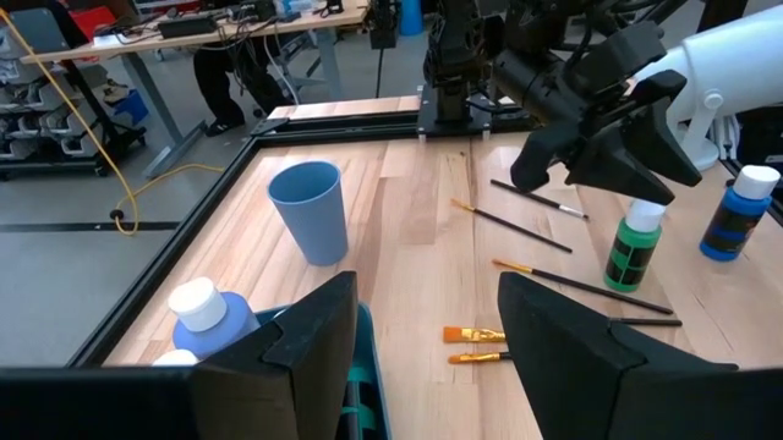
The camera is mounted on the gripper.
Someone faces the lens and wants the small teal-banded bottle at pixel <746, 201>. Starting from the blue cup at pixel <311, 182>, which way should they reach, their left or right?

left

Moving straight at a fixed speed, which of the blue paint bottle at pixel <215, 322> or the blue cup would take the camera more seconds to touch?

the blue cup

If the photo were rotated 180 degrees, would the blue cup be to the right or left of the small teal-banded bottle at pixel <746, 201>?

right

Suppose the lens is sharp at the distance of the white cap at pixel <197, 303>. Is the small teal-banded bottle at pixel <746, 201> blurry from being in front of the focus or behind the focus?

behind the focus

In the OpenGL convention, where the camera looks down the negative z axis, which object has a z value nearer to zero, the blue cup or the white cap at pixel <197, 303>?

the white cap

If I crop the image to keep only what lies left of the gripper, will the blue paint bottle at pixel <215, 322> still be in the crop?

yes

